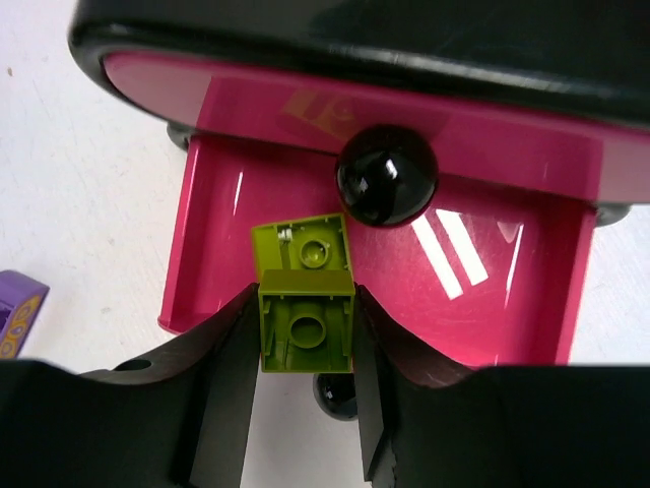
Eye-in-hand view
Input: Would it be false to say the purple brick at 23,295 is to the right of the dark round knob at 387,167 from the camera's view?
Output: yes
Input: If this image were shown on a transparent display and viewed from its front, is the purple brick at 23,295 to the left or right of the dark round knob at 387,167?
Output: left
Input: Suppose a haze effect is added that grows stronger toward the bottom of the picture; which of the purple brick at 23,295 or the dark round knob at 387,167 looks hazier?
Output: the purple brick
